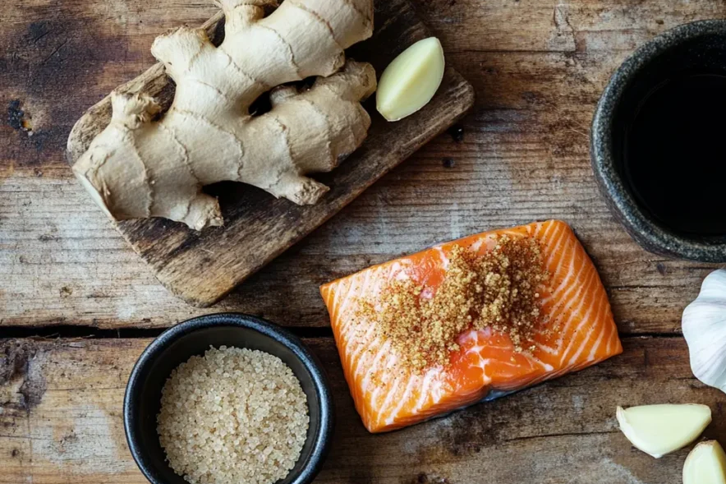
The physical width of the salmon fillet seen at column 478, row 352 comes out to 6.9 centimeters.
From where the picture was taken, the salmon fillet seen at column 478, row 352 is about 42.6 centimeters away.
